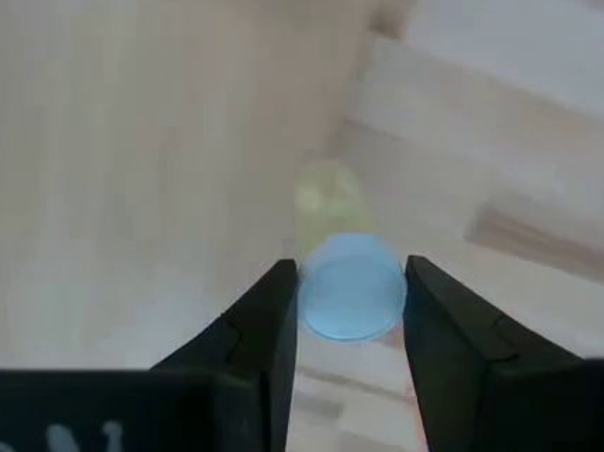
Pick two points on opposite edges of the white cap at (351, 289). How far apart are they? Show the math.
True span ≈ 2.4 cm
Opposite edges: (351, 233), (351, 340)
Span in the image = 340 - 233 = 107 px
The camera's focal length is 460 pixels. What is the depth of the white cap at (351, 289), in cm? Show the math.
Depth = focal length * true span / span in the image = 460 * 2.4 / 107 = 10.3 cm
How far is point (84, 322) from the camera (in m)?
0.232
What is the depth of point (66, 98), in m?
0.182
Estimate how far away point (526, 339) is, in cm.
6.7
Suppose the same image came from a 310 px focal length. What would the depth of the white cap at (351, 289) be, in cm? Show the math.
Depth = focal length * true span / span in the image = 310 * 2.4 / 107 = 7.0 cm
